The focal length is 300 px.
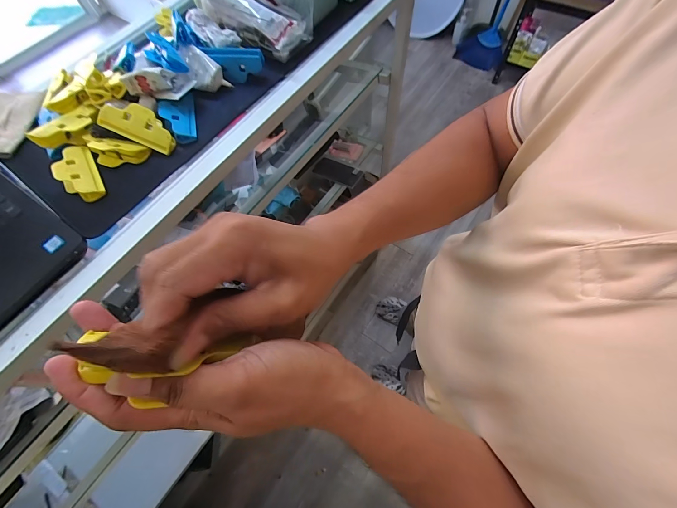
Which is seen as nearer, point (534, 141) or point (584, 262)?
point (584, 262)

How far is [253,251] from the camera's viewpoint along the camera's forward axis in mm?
175

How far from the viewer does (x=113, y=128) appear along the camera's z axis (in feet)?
1.357

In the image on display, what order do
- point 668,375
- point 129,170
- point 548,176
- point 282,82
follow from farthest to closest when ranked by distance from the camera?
point 282,82 → point 129,170 → point 548,176 → point 668,375

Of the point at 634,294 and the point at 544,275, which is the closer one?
the point at 634,294

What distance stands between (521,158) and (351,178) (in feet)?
2.352

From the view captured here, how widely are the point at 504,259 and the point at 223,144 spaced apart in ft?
1.297

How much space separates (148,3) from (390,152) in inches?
71.15

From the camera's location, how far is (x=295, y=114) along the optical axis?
0.976 metres

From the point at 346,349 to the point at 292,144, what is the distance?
849mm

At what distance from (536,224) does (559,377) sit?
0.309 ft

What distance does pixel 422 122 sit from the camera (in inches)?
72.39

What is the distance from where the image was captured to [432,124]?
1.829 m

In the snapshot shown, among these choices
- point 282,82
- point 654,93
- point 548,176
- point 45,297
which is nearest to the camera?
point 654,93

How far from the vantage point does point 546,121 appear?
23.6 cm

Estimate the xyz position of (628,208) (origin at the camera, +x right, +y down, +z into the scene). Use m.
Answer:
(0.146, -0.023, 0.153)

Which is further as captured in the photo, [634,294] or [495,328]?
[495,328]

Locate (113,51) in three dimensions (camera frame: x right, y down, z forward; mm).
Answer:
(-375, -338, 507)

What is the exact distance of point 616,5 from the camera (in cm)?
20.3

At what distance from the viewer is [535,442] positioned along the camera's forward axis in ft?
0.628

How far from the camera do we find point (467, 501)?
223 mm

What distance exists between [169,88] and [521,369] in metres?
0.534

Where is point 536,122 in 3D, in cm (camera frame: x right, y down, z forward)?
(15.9, -10.6, 24.5)
